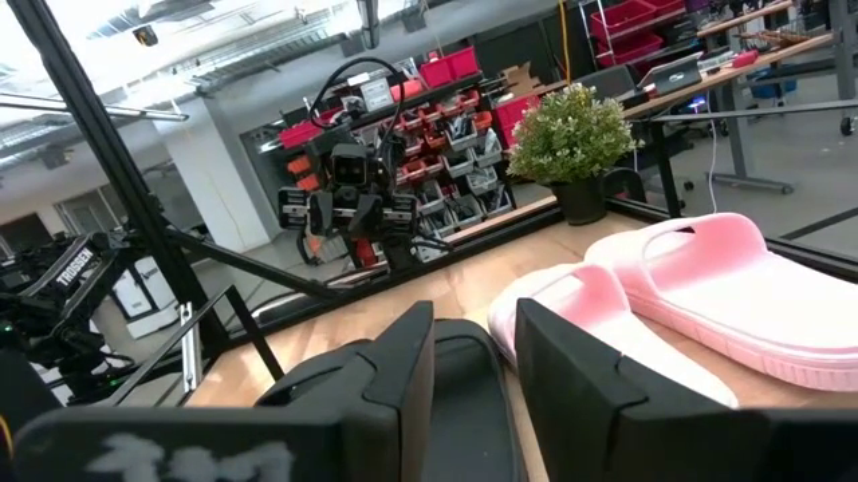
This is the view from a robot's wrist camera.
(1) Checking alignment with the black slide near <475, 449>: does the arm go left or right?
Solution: right
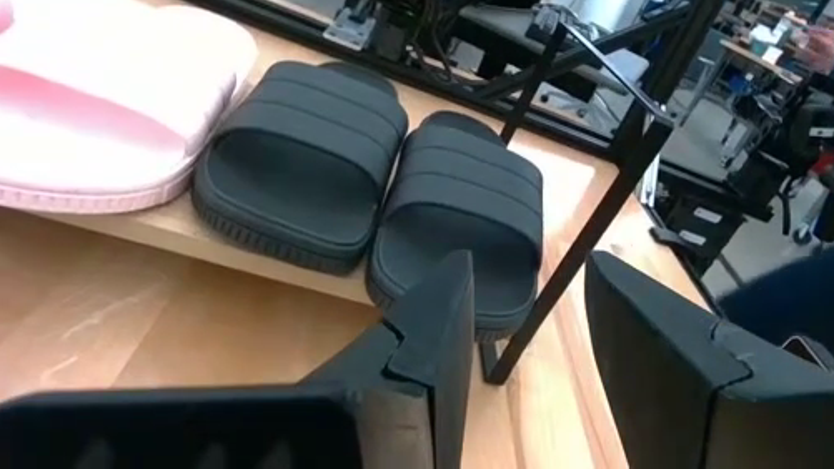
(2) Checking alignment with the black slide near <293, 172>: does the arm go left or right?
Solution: left
